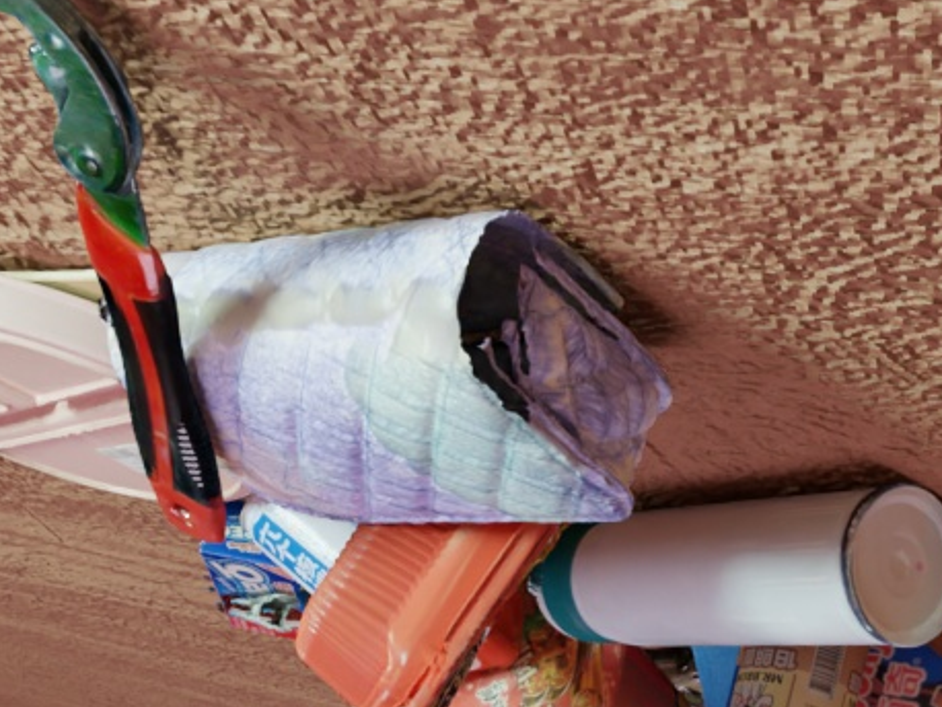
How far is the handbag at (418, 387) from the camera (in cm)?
70.2
